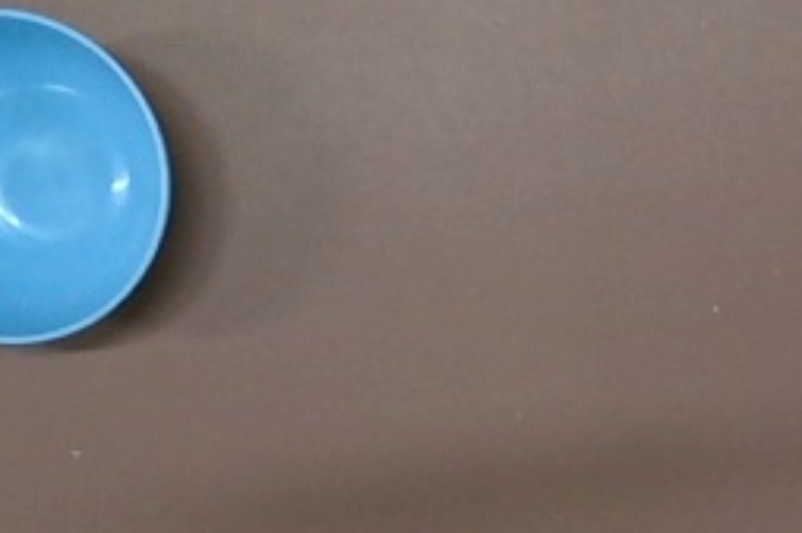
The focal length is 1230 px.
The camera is 553 mm above the table.
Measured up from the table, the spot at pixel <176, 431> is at 0 mm.
